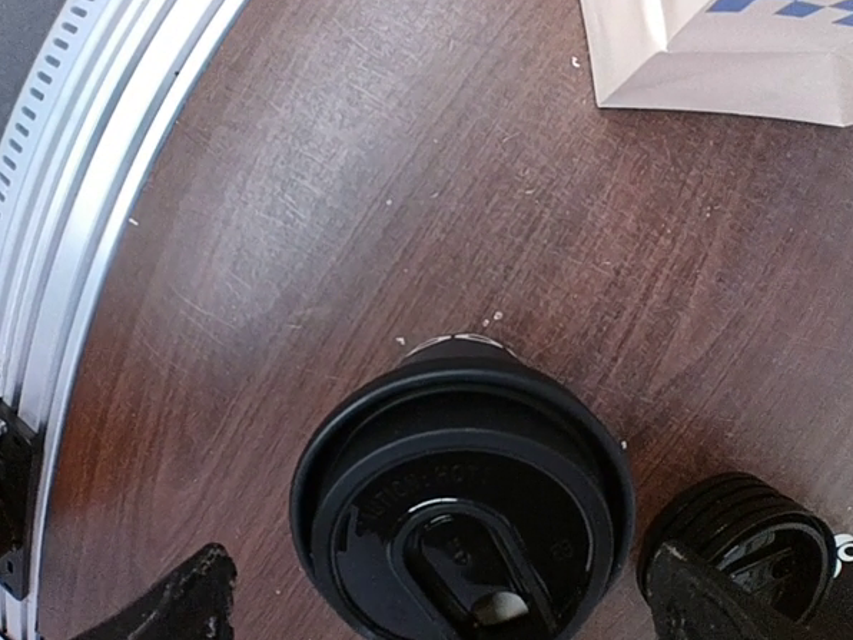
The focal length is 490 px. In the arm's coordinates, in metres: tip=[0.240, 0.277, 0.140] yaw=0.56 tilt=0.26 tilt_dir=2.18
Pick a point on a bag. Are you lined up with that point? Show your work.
Bag: at (770, 49)
Where the gripper would land: (444, 560)
Error right in the image ≈ 0.108 m
Error up in the image ≈ 0.135 m
Image right, in the arm's axes = (cos(yaw), sin(yaw)) = (cos(0.56), sin(0.56)) = (0.847, 0.531)
Image up, in the arm's axes = (-sin(yaw), cos(yaw)) = (-0.531, 0.847)
Move = error right × image right + error up × image up = 0.108 × (0.847, 0.531) + 0.135 × (-0.531, 0.847) = (0.020, 0.172) m
New position = tip + move = (0.240, 0.277) + (0.020, 0.172) = (0.260, 0.449) m
Length of the move = √(0.020² + 0.172²) = 0.173 m
Lined up (within 0.02 m)? 0.173 ≥ 0.02, so no
